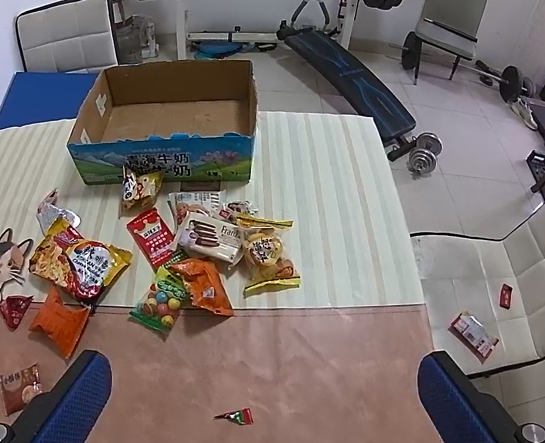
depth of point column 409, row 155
1727mm
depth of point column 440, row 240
950mm
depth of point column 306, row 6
1961mm
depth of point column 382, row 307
542mm
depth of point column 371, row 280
568mm
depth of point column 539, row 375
1097mm
